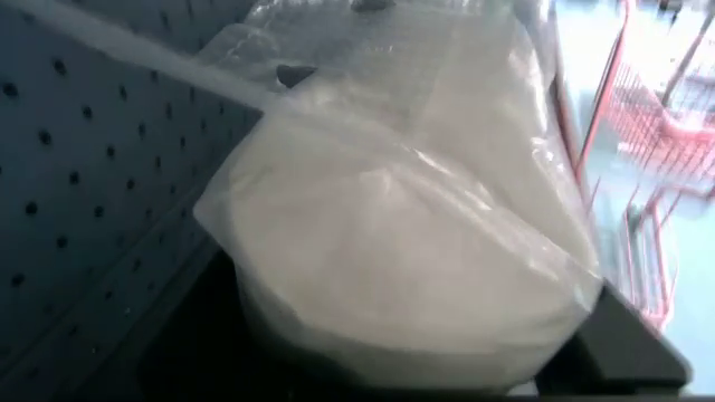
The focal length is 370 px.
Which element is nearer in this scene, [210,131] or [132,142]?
[132,142]

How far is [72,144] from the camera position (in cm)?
20.8

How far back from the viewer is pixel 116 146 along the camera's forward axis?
0.233 meters

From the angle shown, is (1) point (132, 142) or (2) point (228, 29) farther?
(2) point (228, 29)

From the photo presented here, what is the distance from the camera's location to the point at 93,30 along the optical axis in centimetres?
21.1

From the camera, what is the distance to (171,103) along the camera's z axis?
26.8 centimetres

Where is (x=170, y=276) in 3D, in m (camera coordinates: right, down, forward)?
(-0.147, 0.055, 0.291)

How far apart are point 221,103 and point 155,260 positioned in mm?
142

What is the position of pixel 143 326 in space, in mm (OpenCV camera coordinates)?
(-154, 87, 265)

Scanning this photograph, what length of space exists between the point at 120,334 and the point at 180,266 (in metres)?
0.064

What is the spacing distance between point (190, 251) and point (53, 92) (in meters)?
0.151

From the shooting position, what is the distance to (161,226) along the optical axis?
0.275m

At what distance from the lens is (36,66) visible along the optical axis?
188 millimetres

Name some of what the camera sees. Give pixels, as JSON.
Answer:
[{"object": "red cart", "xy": [659, 123]}]

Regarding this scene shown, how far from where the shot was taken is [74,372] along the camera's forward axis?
0.748ft

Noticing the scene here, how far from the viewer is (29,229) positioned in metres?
0.193

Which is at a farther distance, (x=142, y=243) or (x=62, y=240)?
(x=142, y=243)

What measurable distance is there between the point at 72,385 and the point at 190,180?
156 mm
